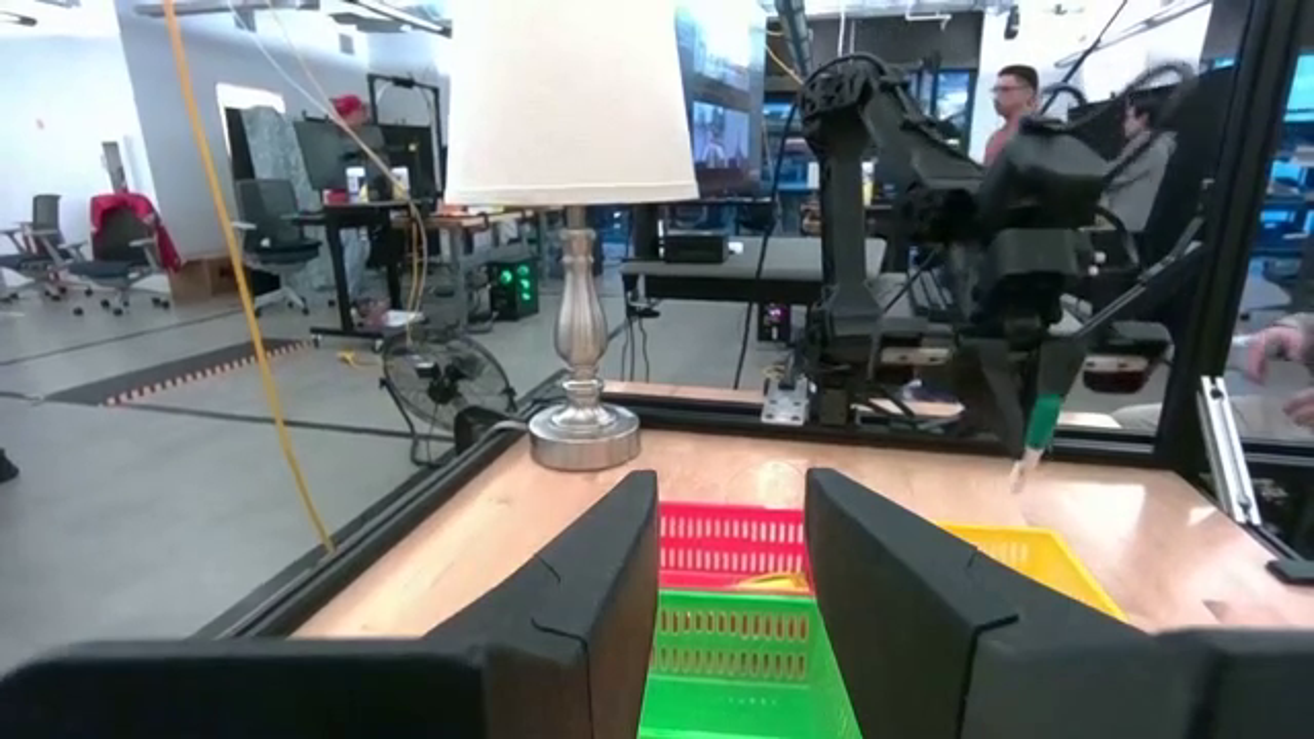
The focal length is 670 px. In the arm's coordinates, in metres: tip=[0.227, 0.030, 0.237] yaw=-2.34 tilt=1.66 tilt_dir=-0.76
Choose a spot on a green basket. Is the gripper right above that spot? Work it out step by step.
Green basket: pixel (746, 684)
Where the gripper would land: below the picture
Gap right in the picture ≈ 0.039 m
Gap up in the picture ≈ 0.240 m
Picture right, in the arm's axes = (cos(yaw), sin(yaw)) = (cos(-2.34), sin(-2.34)) = (-0.696, -0.718)
Picture up, in the arm's axes = (-sin(yaw), cos(yaw)) = (0.718, -0.696)
Move = gap right * picture right + gap up * picture up = 0.039 * (-0.696, -0.718) + 0.240 * (0.718, -0.696) = (0.145, -0.195) m
Target = tip + move = (0.227, 0.030) + (0.145, -0.195) = (0.372, -0.165) m
Distance to move = sqrt(0.145^2 + (-0.195)^2) = 0.243 m
Lined up (within 0.02 m)? 0.243 >= 0.02, so no
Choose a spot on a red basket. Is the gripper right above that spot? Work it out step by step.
Red basket: pixel (727, 542)
Where the gripper would land: below the picture
Gap right in the picture ≈ 0.037 m
Gap up in the picture ≈ 0.361 m
Picture right, in the arm's axes = (cos(yaw), sin(yaw)) = (cos(-2.34), sin(-2.34)) = (-0.696, -0.718)
Picture up, in the arm's axes = (-sin(yaw), cos(yaw)) = (0.718, -0.696)
Move = gap right * picture right + gap up * picture up = 0.037 * (-0.696, -0.718) + 0.361 * (0.718, -0.696) = (0.233, -0.278) m
Target = tip + move = (0.227, 0.030) + (0.233, -0.278) = (0.460, -0.248) m
Distance to move = sqrt(0.233^2 + (-0.278)^2) = 0.363 m
Lined up (within 0.02 m)? 0.363 >= 0.02, so no
